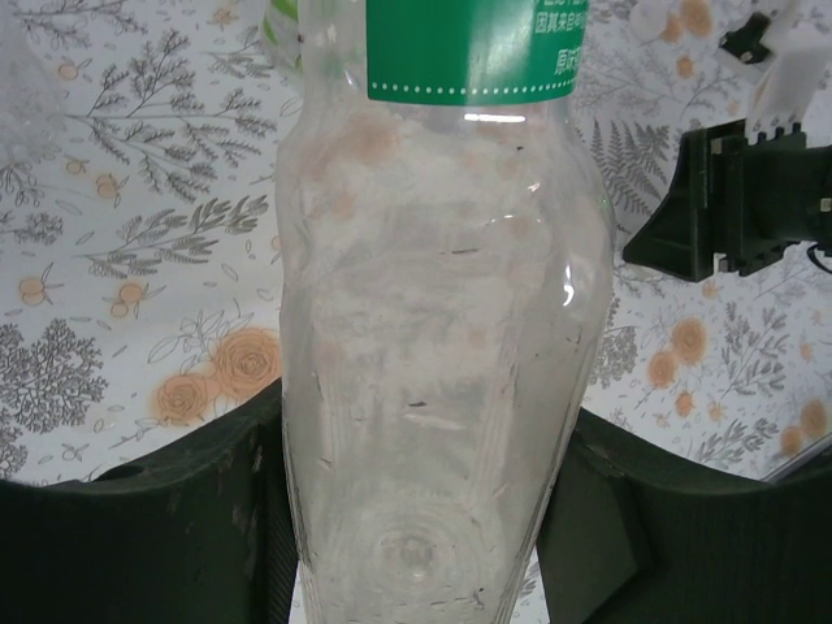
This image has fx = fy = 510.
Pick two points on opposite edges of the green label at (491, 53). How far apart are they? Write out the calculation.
True size ≈ 2.8 cm
Edges: (368, 53), (579, 53)
Apparent size = 579 - 368 = 211 px
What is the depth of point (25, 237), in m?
0.274
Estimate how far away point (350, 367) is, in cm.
7.6
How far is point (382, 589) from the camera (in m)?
0.098
